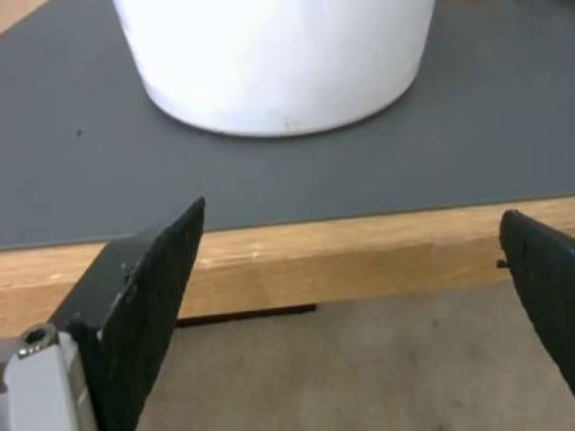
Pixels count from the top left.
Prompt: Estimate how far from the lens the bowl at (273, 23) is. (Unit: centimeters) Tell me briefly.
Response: The bowl at (273, 23) lies at roughly 16.9 cm from the camera.

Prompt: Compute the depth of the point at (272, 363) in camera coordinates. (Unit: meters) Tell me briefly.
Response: Seen from the camera, the point at (272, 363) lies at a depth of 1.077 m.

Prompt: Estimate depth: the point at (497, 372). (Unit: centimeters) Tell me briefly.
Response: The distance between the lens and the point at (497, 372) is 97.5 cm.

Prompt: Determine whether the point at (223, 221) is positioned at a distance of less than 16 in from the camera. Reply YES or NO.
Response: YES

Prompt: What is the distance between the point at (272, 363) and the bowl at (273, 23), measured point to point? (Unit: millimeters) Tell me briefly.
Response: The Euclidean distance from the point at (272, 363) to the bowl at (273, 23) measures 981 mm.

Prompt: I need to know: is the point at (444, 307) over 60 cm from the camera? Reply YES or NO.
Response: YES

